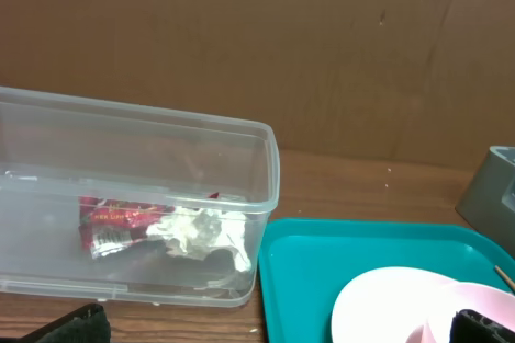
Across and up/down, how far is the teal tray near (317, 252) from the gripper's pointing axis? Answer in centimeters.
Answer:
right: 4.0 / down: 15.1
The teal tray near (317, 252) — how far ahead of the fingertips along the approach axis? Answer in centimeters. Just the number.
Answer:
25.2
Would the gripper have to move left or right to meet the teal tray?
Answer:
right
